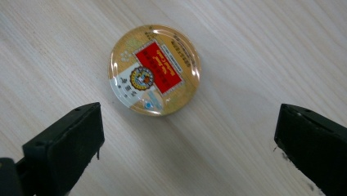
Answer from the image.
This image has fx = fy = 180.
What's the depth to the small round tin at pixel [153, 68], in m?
0.130

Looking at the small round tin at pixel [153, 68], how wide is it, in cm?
6.7

